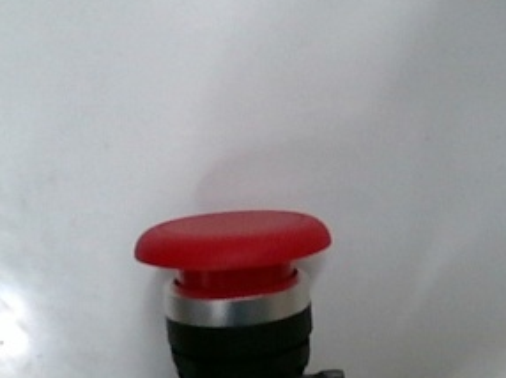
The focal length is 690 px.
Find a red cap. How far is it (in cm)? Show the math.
Location: (232, 253)
Edge pixels: (144, 262), (326, 246)
Size in the image = √((326 − 144)² + (262 − 246)²) = 183 px
Physical size ≈ 3.9 cm
Distance = focal length × physical size / size in the image = 690 × 3.9 / 183 = 14.7 cm
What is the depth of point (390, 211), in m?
0.180
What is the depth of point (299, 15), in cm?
16.8
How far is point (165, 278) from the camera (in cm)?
18.0
